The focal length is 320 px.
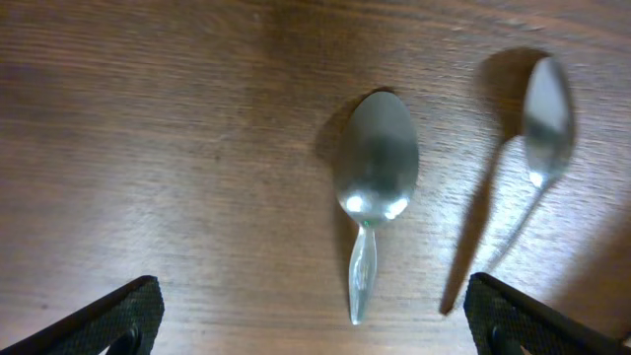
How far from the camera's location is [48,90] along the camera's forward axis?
0.103 meters

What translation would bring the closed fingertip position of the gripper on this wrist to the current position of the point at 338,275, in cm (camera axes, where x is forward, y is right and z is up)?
(6.0, 1.2, -1.3)

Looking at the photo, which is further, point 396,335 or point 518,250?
point 396,335

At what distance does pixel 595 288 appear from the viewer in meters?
0.163

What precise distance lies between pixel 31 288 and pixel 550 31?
0.805ft

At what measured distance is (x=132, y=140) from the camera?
0.372 feet

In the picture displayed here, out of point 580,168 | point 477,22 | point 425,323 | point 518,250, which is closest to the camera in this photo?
point 477,22

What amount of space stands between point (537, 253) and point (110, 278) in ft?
0.673

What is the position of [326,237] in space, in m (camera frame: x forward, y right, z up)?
(0.141, 0.005, -0.026)

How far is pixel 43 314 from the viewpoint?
0.173 meters

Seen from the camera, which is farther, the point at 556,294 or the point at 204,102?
the point at 556,294

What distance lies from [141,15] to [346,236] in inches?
4.25

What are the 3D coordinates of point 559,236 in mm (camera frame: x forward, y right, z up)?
(141, 109, -26)

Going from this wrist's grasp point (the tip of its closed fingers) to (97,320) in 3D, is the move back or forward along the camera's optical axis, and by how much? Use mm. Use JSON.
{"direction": "back", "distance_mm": 27}

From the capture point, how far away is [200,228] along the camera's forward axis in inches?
5.40

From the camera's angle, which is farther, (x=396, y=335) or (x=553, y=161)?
(x=396, y=335)

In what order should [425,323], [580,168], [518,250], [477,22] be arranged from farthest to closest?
[425,323]
[518,250]
[580,168]
[477,22]

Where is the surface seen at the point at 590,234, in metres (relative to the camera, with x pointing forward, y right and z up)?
(0.141, 0.122, -0.025)

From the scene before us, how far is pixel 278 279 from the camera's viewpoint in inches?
6.18

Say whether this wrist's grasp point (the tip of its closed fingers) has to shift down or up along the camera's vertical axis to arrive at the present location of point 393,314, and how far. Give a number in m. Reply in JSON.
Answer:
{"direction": "down", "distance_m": 0.040}

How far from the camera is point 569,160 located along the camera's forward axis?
0.103m

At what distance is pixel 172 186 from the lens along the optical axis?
125mm

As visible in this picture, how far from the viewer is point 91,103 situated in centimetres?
10.6

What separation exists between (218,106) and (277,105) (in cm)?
2.0

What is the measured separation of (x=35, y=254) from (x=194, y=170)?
9.6 centimetres

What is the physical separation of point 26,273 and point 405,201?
0.182 metres

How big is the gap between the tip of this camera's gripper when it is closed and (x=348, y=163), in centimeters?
4.3
